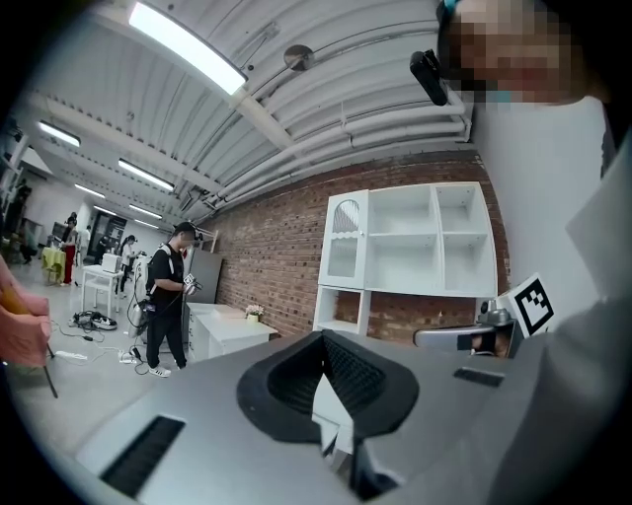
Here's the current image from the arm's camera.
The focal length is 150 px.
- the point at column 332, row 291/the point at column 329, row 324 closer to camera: point at column 329, row 324
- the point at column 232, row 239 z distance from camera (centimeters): 230
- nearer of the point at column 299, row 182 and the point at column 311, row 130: point at column 311, row 130
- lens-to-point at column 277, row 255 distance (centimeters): 162
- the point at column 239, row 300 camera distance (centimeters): 182
